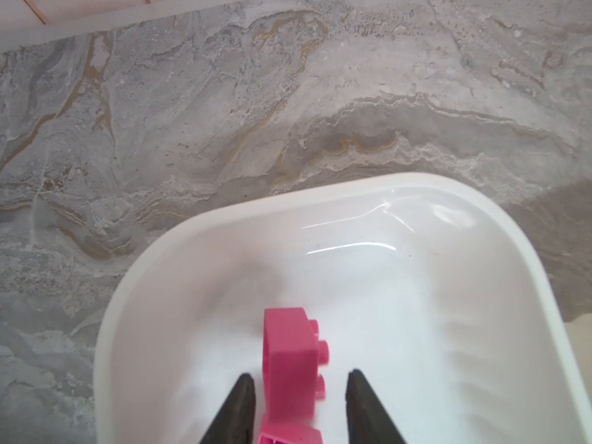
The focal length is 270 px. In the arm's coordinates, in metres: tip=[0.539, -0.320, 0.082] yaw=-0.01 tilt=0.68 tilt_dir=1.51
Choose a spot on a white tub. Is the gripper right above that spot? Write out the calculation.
White tub: at (401, 258)
Spot straight below the gripper: (292, 352)
Offset right in the picture ≈ 0.065 m
Offset up in the picture ≈ 0.049 m
Picture right, in the arm's axes = (cos(yaw), sin(yaw)) = (cos(-0.01), sin(-0.01)) = (1.000, -0.010)
Picture up, in the arm's axes = (-sin(yaw), cos(yaw)) = (0.010, 1.000)
Move = offset right × picture right + offset up × picture up = 0.065 × (1.000, -0.010) + 0.049 × (0.010, 1.000) = (0.065, 0.048) m
Goal = tip + move = (0.539, -0.320) + (0.065, 0.048) = (0.604, -0.272) m
Length of the move = √(0.065² + 0.048²) = 0.081 m
Lined up (within 0.02 m)? 0.081 ≥ 0.02, so no
